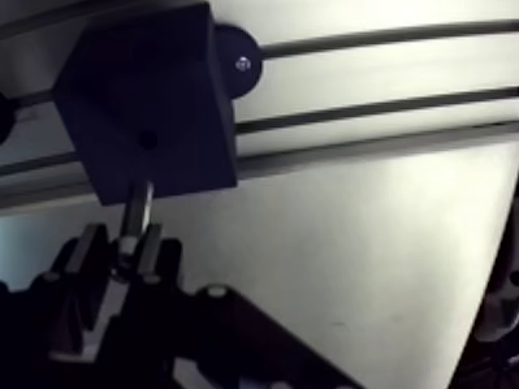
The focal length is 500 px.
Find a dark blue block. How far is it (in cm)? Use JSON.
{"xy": [142, 102], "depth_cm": 22.3}
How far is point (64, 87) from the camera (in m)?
0.220
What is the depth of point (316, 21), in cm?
26.4
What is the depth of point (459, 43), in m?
0.267
